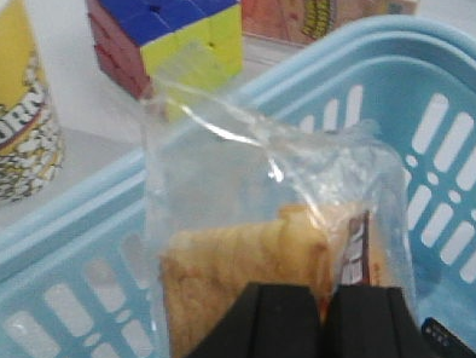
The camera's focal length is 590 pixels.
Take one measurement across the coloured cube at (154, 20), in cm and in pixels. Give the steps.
Real span: about 12.4 cm
Edges: (93, 35), (237, 2)
Span in pixels = sqrt((237 - 93)^2 + (35 - 2)^2) = 148 px
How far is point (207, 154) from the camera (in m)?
0.154
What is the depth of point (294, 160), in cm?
14.8
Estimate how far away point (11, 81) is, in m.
0.363
